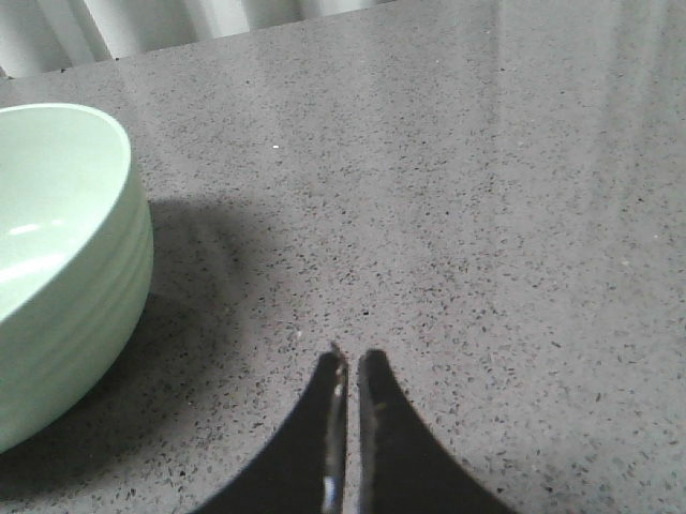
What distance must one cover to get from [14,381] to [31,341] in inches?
0.62

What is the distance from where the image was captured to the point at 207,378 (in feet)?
0.822

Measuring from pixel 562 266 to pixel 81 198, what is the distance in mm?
262

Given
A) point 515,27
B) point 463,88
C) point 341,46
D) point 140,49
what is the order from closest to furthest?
point 463,88
point 515,27
point 341,46
point 140,49

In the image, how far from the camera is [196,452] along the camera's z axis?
0.733 ft

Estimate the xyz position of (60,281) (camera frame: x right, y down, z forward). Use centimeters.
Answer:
(-9.8, 1.2, 18.0)

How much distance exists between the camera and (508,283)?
0.851 ft

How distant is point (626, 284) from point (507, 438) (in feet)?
0.322

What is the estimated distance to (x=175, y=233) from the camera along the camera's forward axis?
33.8cm

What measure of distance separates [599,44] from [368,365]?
1.348 ft

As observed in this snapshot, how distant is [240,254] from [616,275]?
0.201m

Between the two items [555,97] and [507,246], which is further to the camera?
[555,97]

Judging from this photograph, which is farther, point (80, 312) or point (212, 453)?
point (212, 453)

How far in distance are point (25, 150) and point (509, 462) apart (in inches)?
11.36

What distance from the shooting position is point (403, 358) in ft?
0.784

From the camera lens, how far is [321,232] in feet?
1.028

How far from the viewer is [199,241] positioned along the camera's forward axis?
32.8 centimetres

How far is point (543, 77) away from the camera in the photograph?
0.396 m

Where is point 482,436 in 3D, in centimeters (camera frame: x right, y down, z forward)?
(5.3, 7.4, 20.6)

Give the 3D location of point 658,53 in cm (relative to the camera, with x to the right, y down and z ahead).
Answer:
(23.0, -14.3, 39.1)

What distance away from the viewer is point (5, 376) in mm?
176

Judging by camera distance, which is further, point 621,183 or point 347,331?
point 621,183

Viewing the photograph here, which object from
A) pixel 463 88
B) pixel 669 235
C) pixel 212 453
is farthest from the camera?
pixel 463 88
